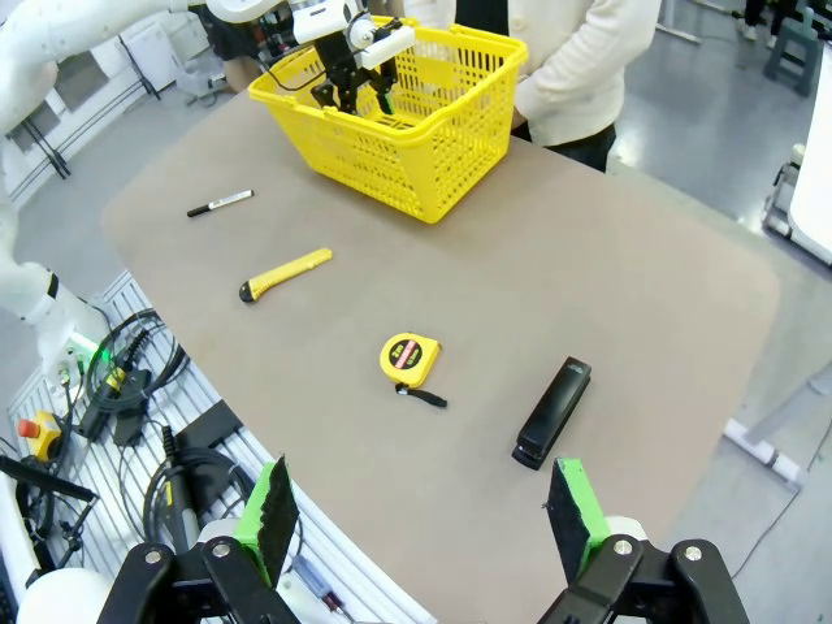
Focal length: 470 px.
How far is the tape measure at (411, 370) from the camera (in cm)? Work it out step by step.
Real size ≈ 7.4 cm
Edge pixels: (407, 332), (414, 396)
Apparent size = √((414 - 407)² + (396 - 332)²) = 64 px
Depth = focal length · real size / apparent size = 470 · 7.4 / 64 = 54.3 cm
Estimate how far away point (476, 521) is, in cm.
44.1
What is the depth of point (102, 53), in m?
2.909
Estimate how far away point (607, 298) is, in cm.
54.0
